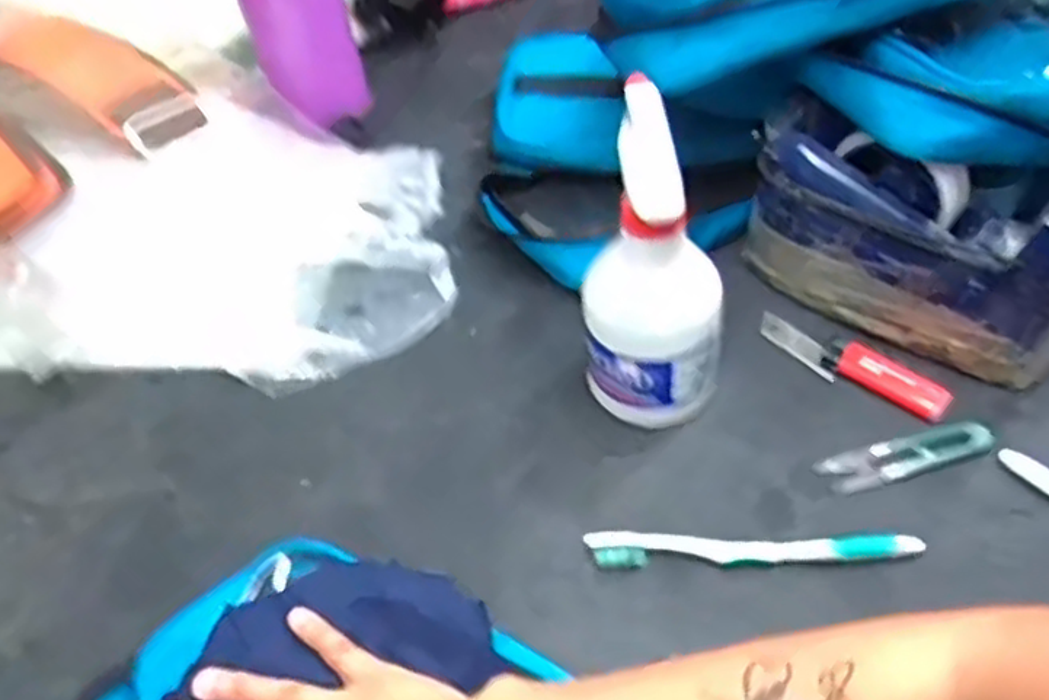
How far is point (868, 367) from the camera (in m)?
0.572
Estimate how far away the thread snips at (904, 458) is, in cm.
53.6
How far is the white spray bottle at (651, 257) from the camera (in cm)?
51.6
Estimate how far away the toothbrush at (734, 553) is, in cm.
49.7
